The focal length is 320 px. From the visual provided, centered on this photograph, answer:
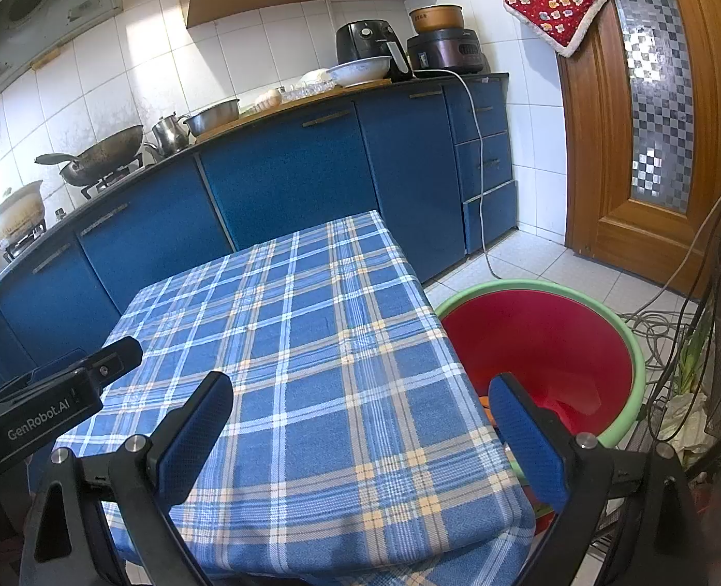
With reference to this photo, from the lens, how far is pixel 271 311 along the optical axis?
0.402m

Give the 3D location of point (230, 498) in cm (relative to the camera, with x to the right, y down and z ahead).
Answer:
(-10.3, 16.3, 19.8)

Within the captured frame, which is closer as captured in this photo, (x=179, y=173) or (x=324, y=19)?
(x=179, y=173)

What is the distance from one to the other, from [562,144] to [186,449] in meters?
1.459

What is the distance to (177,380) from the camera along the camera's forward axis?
33.3cm

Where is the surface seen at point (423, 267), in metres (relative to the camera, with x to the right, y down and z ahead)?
(0.245, -0.097, 1.217)

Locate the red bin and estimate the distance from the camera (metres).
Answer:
[538, 341], 0.378 metres

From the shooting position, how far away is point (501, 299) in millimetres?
370

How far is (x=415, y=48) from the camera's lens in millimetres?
1014

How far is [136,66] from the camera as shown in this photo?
2.465ft

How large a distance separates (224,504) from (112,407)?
25.8 centimetres

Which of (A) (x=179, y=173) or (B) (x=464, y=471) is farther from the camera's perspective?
(A) (x=179, y=173)

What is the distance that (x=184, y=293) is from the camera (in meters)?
0.527

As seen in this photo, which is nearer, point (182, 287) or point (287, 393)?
point (287, 393)

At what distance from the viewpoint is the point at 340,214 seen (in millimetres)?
937

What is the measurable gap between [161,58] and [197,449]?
1394 mm

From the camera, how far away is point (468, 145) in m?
1.092

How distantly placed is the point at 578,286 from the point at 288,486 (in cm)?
124.6
